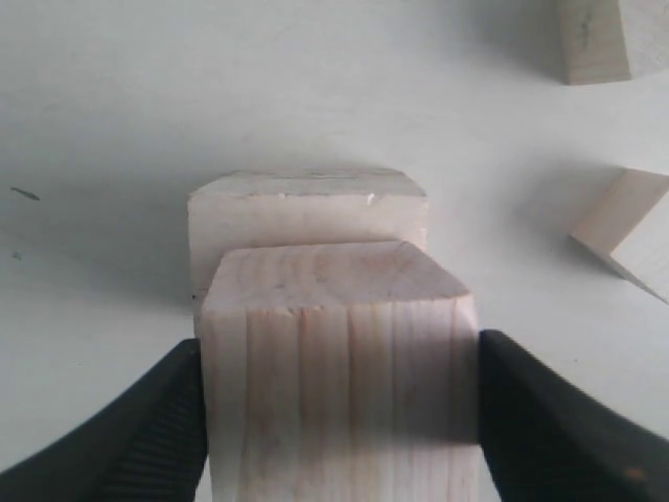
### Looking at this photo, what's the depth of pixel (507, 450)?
10.0 centimeters

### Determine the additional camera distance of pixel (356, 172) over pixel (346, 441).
12.8 centimeters

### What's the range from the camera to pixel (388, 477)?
10.8 centimeters

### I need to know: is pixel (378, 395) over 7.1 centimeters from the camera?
yes

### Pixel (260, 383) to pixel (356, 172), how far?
14.5 centimeters

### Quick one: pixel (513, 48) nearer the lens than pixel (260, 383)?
no

